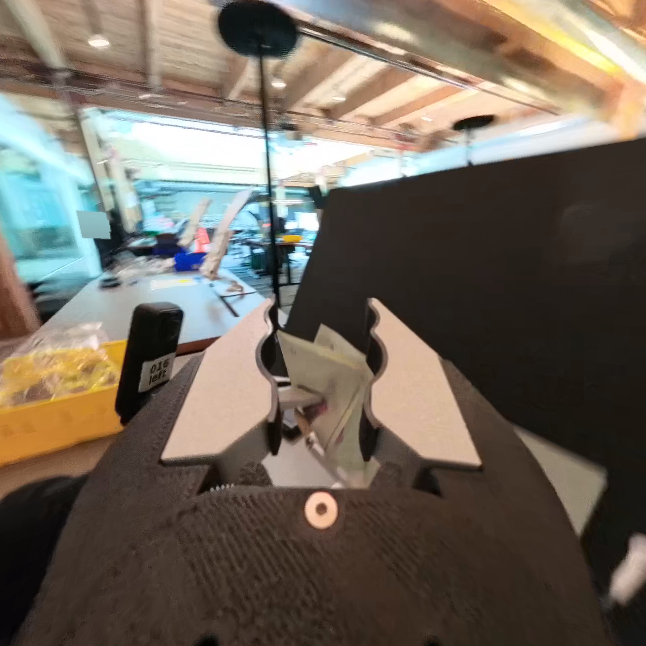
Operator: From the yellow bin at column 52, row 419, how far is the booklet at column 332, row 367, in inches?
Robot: The actual distance between the yellow bin at column 52, row 419 and the booklet at column 332, row 367 is close to 19.5 in.
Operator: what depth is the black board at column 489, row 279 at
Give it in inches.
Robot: Looking through the camera, the black board at column 489, row 279 is about 8.0 in away.
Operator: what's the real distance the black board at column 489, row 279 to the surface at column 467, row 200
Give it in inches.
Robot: Measured point to point, the black board at column 489, row 279 and the surface at column 467, row 200 are 2.9 in apart.
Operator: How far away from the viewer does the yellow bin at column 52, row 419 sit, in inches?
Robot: The distance between the lens and the yellow bin at column 52, row 419 is 17.0 in.
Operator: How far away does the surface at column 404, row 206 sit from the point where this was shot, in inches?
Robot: In this image, the depth of the surface at column 404, row 206 is roughly 10.7 in.
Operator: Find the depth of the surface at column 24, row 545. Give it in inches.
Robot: The depth of the surface at column 24, row 545 is 8.5 in.
